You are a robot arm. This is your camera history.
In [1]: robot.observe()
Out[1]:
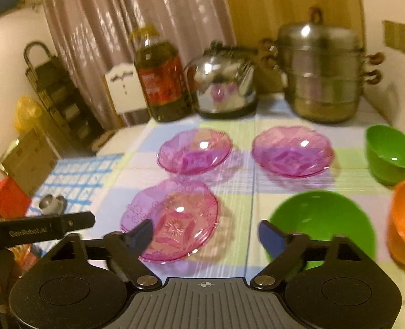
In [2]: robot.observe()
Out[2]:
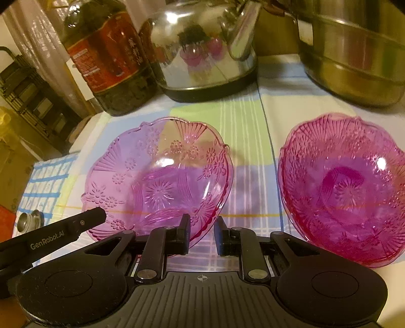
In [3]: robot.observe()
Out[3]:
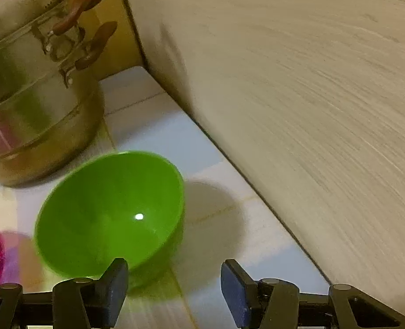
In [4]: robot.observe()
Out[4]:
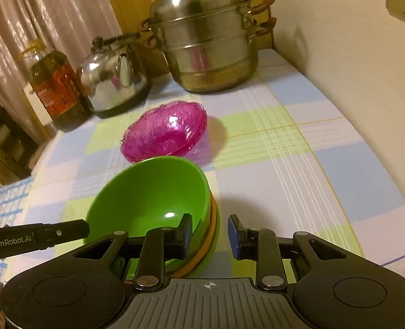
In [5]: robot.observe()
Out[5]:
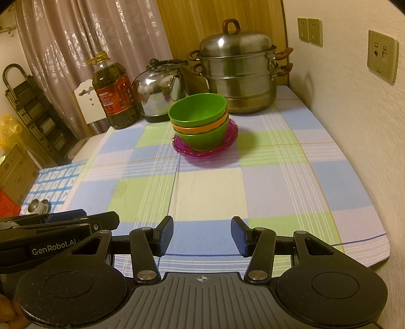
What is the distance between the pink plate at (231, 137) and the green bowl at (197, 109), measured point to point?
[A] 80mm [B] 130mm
[B] 130mm
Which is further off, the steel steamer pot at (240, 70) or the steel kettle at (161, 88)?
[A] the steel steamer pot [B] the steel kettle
[B] the steel kettle
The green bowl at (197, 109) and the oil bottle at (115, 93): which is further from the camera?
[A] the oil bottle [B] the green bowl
[A] the oil bottle
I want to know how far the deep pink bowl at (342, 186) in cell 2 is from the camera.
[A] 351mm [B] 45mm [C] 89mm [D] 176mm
[D] 176mm
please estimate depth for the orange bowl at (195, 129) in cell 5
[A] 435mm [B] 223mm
[A] 435mm
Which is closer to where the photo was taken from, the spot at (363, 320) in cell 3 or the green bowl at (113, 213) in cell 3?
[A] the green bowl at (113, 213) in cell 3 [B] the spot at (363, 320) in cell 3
[B] the spot at (363, 320) in cell 3
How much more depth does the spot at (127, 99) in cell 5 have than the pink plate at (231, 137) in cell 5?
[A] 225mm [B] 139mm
[A] 225mm
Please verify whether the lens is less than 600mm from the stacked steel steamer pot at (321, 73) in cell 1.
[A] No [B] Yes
[B] Yes
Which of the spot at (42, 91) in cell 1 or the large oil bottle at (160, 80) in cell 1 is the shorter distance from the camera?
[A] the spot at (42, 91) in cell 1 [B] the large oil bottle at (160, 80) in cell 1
[B] the large oil bottle at (160, 80) in cell 1
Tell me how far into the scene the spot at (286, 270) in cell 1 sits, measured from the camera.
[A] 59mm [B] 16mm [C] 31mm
[A] 59mm
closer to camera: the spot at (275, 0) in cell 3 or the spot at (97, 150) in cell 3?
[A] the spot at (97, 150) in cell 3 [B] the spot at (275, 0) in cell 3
[B] the spot at (275, 0) in cell 3
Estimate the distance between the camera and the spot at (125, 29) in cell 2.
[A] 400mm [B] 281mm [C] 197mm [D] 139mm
[B] 281mm
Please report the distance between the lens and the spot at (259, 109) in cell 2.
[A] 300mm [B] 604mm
[A] 300mm
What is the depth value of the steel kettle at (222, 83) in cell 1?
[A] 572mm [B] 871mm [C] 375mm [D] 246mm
[A] 572mm
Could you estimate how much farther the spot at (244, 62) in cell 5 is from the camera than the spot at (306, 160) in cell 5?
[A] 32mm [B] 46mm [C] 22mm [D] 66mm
[D] 66mm
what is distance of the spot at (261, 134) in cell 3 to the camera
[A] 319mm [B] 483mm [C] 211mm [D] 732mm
[A] 319mm
